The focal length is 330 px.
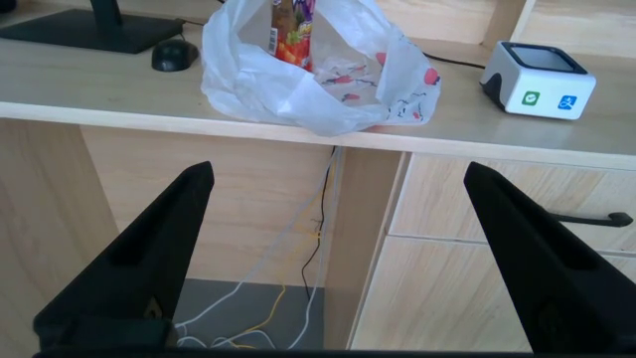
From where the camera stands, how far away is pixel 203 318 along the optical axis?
1.162 metres

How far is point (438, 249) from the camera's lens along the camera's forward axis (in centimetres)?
46.1

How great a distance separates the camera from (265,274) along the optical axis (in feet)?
4.061

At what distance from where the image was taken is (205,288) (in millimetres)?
1242

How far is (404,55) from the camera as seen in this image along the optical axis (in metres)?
0.417

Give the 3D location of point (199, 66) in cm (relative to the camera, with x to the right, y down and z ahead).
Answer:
(-17.4, -18.1, 48.3)

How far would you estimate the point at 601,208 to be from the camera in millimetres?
413

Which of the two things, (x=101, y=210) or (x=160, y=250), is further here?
(x=101, y=210)

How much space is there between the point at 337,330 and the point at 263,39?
67.3 cm

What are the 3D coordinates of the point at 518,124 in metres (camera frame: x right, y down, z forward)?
(0.248, -0.079, 0.404)

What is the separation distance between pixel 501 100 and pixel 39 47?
0.673 meters

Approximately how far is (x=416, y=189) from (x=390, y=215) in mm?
55

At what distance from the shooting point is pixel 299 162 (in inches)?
36.80

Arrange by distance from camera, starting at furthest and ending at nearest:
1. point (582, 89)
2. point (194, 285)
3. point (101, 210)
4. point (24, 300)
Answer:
point (194, 285) > point (101, 210) > point (24, 300) > point (582, 89)

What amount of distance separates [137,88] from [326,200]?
641 mm

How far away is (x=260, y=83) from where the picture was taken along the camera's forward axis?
0.259m

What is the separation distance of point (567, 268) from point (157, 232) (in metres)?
0.109

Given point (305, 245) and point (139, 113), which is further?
point (305, 245)

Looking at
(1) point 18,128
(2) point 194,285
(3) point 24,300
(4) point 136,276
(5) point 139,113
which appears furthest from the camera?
(2) point 194,285

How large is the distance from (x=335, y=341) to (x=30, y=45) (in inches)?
33.50

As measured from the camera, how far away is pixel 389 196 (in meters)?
0.427

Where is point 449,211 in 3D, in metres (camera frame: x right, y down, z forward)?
(0.169, 0.029, 0.420)

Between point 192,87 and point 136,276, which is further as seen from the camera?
point 192,87
